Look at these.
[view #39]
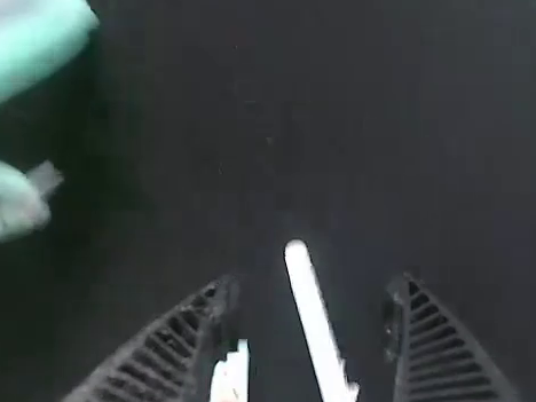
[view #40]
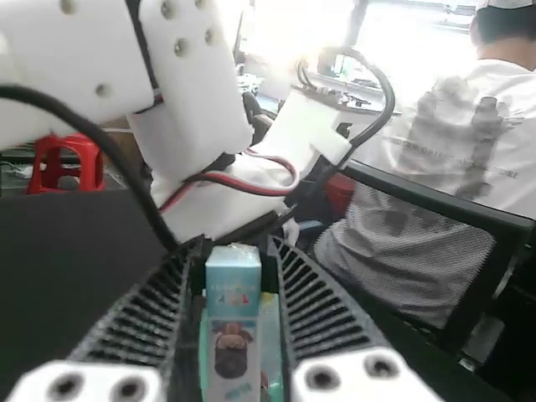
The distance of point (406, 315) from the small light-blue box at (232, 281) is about 0.706 m.
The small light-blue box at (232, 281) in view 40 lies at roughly 0.123 m from the camera.
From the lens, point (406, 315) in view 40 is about 0.736 m away.
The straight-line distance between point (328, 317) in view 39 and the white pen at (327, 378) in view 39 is 0.030 m.
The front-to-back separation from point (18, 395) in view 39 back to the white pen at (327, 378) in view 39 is 0.034 m.
